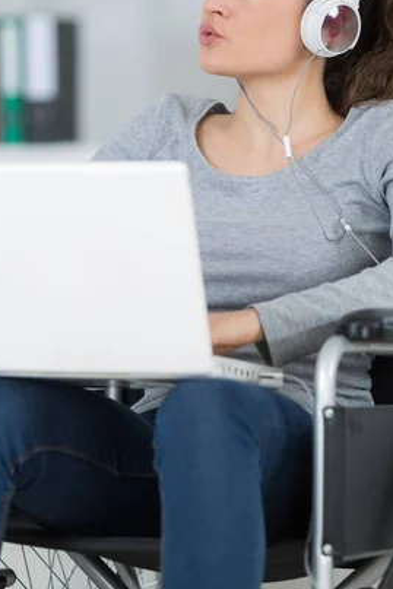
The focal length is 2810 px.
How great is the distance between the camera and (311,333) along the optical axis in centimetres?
281

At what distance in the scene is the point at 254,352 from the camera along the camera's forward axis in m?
3.19

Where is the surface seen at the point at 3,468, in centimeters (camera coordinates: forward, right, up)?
(269, -18, -17)

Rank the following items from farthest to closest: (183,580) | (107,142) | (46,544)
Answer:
(107,142)
(46,544)
(183,580)

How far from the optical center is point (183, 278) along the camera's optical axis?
96.1 inches

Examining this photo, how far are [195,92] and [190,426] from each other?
17.6 ft

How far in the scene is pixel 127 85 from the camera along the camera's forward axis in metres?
7.94

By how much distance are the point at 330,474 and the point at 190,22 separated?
213 inches

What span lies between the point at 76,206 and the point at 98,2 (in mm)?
5495

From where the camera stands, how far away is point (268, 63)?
335cm

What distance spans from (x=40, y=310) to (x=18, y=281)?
0.03 m

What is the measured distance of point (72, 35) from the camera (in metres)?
6.95

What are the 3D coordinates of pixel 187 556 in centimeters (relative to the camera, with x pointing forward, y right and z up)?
(243, -1, -23)

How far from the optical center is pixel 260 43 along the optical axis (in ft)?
10.9

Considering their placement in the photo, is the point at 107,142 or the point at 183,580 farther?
the point at 107,142

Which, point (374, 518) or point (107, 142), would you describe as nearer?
point (374, 518)

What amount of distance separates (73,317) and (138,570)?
116cm

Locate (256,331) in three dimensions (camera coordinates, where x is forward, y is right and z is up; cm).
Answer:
(279, 6, -4)

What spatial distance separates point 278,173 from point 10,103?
3.71 m

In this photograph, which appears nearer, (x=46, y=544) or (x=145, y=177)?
(x=145, y=177)

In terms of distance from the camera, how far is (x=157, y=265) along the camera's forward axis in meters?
2.45

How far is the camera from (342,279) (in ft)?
9.54

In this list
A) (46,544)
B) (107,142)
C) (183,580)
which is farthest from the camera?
(107,142)
